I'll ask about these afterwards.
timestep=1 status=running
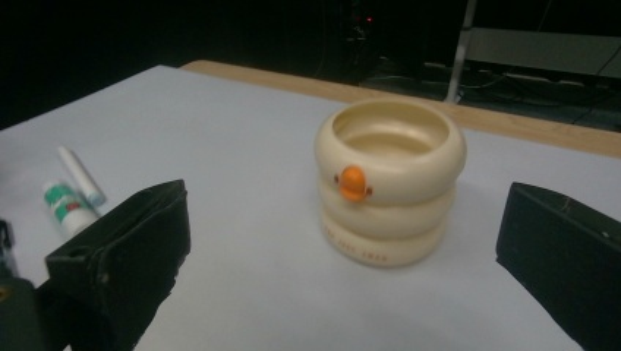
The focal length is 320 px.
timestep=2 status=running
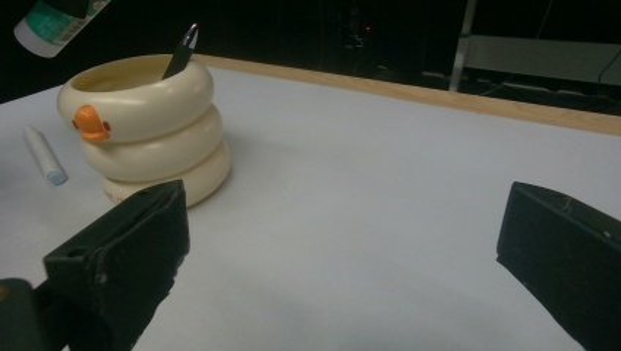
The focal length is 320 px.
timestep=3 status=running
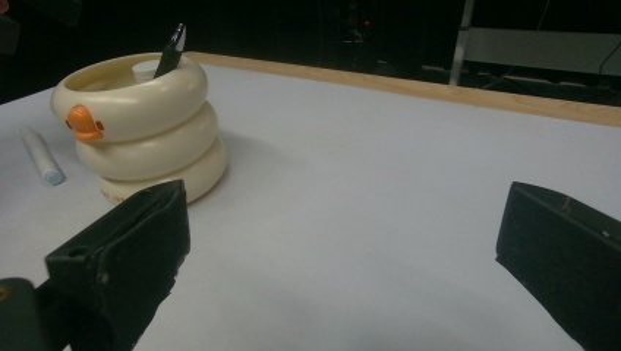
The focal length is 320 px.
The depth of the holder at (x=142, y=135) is 20.2 centimeters.
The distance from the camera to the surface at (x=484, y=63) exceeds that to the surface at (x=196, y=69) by 132.1 centimeters.
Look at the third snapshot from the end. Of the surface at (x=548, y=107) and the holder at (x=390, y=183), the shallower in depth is the holder at (x=390, y=183).
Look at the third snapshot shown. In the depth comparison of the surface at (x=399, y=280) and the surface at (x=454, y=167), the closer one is the surface at (x=399, y=280).
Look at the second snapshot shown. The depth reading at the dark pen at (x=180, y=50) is 20.8 centimeters.
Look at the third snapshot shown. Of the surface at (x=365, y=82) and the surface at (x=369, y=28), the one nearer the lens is the surface at (x=365, y=82).
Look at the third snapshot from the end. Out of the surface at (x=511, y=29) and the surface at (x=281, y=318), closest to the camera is the surface at (x=281, y=318).
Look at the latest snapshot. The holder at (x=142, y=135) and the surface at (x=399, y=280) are 18.2 centimeters apart.
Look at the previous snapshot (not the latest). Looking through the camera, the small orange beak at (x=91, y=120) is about 18.6 centimeters away.
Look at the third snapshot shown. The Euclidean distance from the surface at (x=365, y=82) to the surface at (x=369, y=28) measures 158.7 centimeters.
